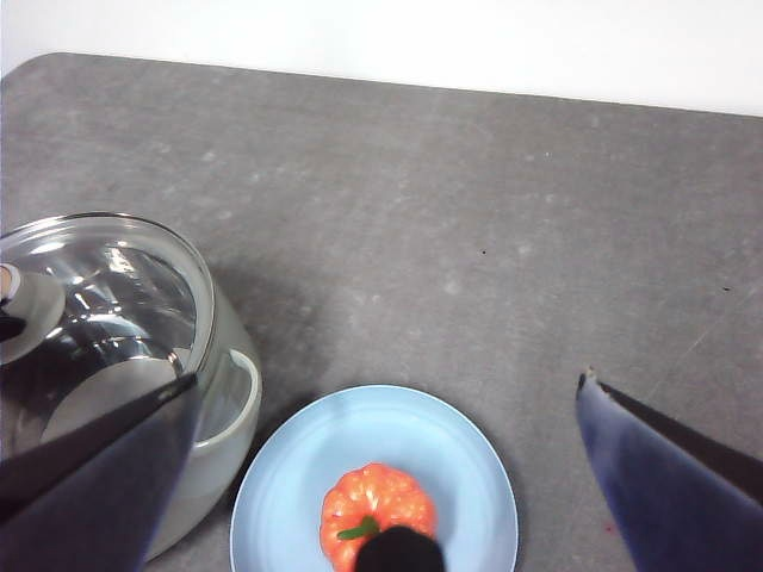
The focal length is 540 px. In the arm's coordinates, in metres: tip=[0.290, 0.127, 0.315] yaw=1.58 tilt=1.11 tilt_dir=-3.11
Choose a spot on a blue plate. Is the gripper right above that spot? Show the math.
Blue plate: at (286, 502)
Where the gripper would land: below the image
Error right in the image ≈ -0.088 m
Error up in the image ≈ 0.082 m
Image right, in the arm's axes = (cos(yaw), sin(yaw)) = (cos(1.58), sin(1.58)) = (-0.009, 1.000)
Image up, in the arm's axes = (-sin(yaw), cos(yaw)) = (-1.000, -0.009)
Move = error right × image right + error up × image up = -0.088 × (-0.009, 1.000) + 0.082 × (-1.000, -0.009) = (-0.081, -0.089) m
New position = tip + move = (0.290, 0.127) + (-0.081, -0.089) = (0.209, 0.038) m
Length of the move = √((-0.081)² + (-0.089)²) = 0.120 m
Lined up (within 0.02 m)? 0.120 ≥ 0.02, so no
